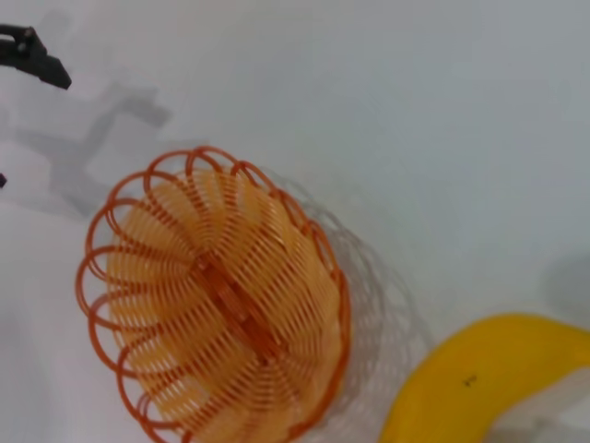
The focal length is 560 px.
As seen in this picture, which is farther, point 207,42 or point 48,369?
point 207,42

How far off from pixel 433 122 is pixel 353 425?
171mm

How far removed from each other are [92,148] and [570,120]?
32.4 centimetres

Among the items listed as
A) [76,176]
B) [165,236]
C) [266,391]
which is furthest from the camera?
[76,176]

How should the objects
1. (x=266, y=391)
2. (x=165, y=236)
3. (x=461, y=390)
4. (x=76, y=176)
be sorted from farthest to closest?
(x=76, y=176), (x=165, y=236), (x=266, y=391), (x=461, y=390)

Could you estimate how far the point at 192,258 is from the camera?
32.9 cm

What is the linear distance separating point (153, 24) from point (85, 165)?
135 millimetres

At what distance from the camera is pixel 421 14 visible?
363mm

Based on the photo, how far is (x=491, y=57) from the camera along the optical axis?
1.076 feet

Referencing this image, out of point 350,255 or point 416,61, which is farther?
point 416,61

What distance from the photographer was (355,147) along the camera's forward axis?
33.4cm

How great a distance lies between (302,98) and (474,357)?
0.206m

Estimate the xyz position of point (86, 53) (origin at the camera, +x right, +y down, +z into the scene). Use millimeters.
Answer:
(-183, -144, 480)

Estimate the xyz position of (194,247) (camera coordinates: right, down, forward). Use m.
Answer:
(-0.063, 0.015, 0.331)

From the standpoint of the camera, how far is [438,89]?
1.088 ft

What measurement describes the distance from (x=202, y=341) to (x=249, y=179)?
0.297 ft

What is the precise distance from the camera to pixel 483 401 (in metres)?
0.226

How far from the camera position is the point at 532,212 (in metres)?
0.278

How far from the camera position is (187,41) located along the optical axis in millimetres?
437

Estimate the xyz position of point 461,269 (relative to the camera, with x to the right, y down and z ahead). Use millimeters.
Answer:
(79, 23, 277)

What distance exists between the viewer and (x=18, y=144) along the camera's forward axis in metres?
0.459

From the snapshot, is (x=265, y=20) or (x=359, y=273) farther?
(x=265, y=20)

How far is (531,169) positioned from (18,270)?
1.109 feet
